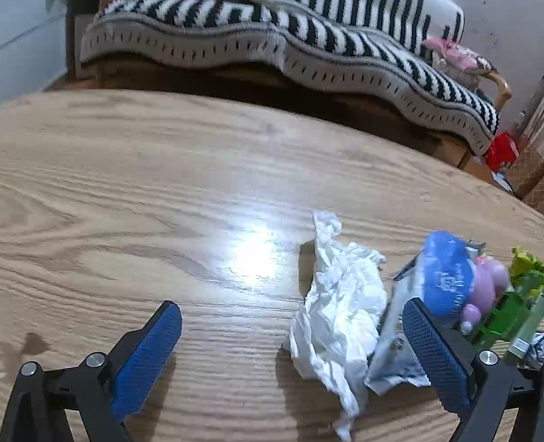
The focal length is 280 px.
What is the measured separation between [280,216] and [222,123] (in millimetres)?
124

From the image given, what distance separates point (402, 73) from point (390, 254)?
2.668 feet

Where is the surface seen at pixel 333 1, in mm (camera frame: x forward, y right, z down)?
(935, 261, -1009)

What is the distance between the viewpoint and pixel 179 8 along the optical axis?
60.2 centimetres

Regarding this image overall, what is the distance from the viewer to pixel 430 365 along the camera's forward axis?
0.075 m

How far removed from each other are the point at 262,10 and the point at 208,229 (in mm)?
837

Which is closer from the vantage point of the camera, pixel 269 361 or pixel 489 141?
pixel 269 361

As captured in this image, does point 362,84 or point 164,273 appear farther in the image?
point 362,84

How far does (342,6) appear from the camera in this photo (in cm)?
94.8

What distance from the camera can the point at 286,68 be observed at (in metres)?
0.719

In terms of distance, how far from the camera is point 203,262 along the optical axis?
0.521 ft

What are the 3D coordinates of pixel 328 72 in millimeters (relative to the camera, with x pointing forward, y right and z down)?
(731, 166, -449)

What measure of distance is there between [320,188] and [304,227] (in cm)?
4.9

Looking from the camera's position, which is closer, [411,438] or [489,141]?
[411,438]

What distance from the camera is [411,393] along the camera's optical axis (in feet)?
0.418

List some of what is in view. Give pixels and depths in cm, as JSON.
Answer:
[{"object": "round wooden table", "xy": [110, 204], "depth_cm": 16.7}, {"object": "green carton", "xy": [507, 320], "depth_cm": 12.2}, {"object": "blue-and-white wrapper", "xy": [445, 278], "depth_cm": 12.5}, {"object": "crumpled white tissue", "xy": [341, 314], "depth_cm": 11.9}]

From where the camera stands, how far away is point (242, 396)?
4.50 inches

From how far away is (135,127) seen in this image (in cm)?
22.6
